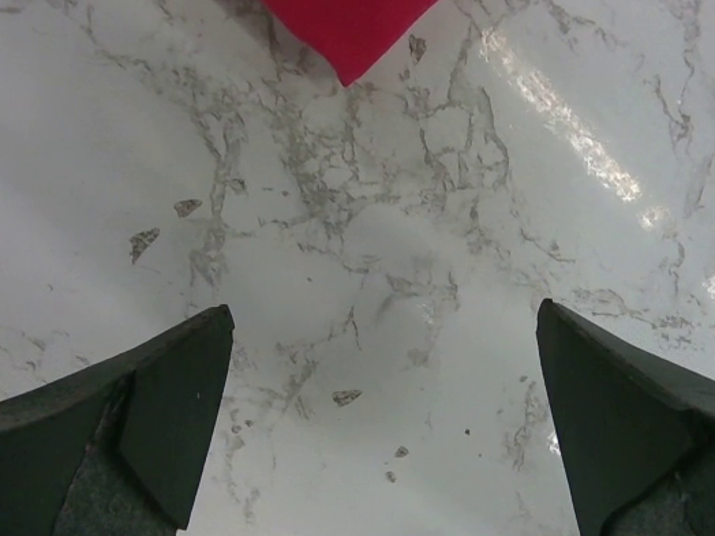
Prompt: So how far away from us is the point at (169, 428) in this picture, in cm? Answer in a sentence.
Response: The camera is separated from the point at (169, 428) by 11.0cm.

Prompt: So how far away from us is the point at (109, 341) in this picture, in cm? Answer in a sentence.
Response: The camera is separated from the point at (109, 341) by 19.5cm.

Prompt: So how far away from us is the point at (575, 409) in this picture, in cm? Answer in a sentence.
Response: The camera is separated from the point at (575, 409) by 11.8cm.

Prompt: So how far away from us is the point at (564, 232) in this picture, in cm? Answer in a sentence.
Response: The camera is separated from the point at (564, 232) by 18.9cm.

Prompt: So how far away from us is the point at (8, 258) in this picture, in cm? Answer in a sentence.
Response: The camera is separated from the point at (8, 258) by 18.5cm.

